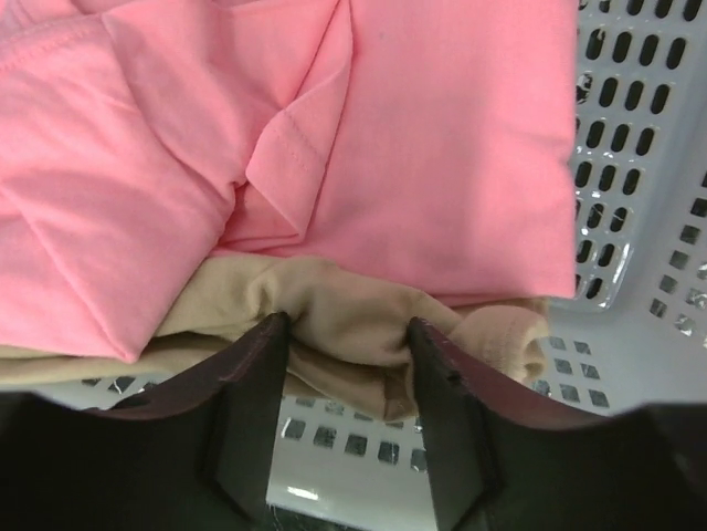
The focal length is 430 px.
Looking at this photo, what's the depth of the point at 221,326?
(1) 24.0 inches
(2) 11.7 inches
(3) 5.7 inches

3

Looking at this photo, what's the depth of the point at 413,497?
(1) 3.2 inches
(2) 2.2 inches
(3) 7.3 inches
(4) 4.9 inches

4

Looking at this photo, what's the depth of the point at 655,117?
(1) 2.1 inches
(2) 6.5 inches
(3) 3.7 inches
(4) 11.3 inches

2

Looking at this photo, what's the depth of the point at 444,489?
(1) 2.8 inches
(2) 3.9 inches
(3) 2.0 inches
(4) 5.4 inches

2

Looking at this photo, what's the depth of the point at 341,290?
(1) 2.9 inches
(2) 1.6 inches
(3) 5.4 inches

3

